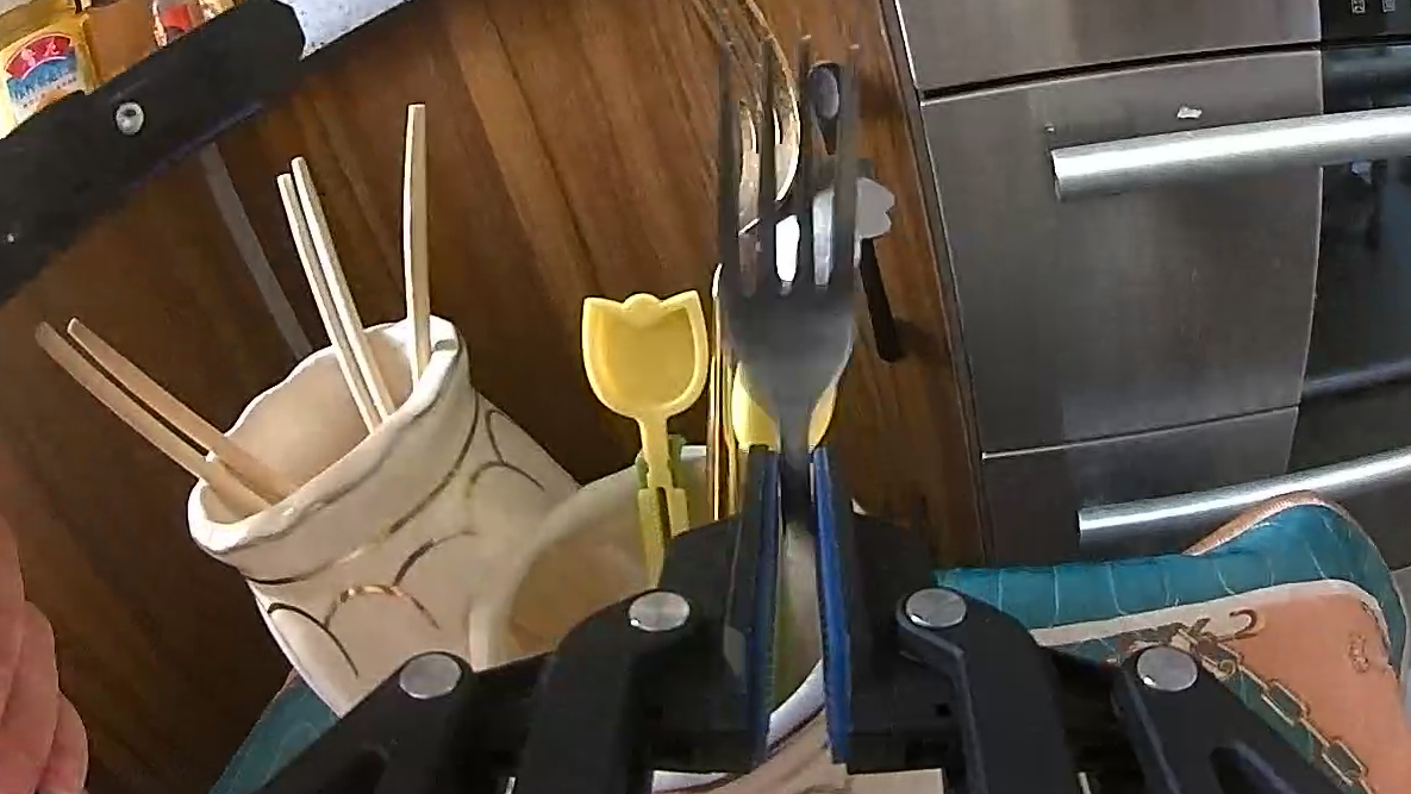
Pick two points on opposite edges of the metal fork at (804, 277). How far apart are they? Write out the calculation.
True span ~ 2.5 cm
Opposite edges: (720, 277), (855, 277)
Span in the image = 855 - 720 = 135 px
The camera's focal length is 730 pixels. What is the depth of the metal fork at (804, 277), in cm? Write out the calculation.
Distance from the camera = focal length * true span / span in the image = 730 * 2.5 / 135 = 13.5 cm
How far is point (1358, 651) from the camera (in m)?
0.157
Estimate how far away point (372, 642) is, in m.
0.121
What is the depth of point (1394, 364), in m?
0.331
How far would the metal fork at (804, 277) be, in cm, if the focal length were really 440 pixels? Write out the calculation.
Distance from the camera = focal length * true span / span in the image = 440 * 2.5 / 135 = 8.1 cm
